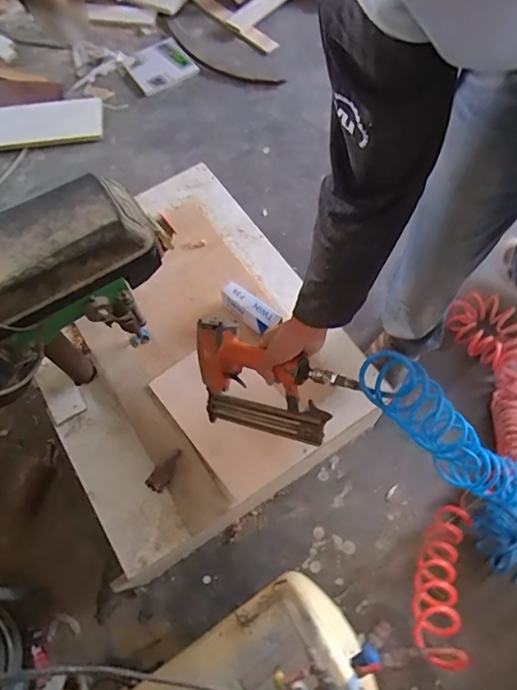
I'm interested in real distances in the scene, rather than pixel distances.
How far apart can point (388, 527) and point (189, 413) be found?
1.543 ft

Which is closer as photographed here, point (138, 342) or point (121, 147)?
point (138, 342)

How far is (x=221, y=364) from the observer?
77.0 cm

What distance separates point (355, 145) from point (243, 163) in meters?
1.051

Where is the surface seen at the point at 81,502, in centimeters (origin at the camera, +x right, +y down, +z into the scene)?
(-37.1, 33.0, 99.2)

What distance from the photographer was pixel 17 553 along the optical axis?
0.944 m

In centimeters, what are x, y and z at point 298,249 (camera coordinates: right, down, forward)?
(10.3, -24.8, 122.8)

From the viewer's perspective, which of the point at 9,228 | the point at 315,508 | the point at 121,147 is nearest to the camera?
the point at 9,228

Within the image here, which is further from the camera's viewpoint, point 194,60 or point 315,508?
point 194,60

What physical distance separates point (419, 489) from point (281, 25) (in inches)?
57.20

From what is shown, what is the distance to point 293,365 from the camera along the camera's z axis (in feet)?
2.279

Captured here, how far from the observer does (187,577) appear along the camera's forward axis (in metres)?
0.947

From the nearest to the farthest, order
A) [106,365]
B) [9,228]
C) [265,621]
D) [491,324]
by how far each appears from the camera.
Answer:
[9,228] < [265,621] < [106,365] < [491,324]

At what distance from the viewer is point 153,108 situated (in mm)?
1435

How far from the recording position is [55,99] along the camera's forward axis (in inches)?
58.21

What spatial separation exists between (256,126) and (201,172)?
1.495 feet

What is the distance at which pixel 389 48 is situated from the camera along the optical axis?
263mm

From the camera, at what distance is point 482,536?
0.942m

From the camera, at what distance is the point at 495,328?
1.102 m

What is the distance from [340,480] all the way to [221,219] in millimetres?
619

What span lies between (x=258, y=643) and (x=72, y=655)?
424mm

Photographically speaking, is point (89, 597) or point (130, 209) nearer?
point (130, 209)

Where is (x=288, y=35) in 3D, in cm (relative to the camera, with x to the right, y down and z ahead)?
(9.4, -96.8, 148.0)
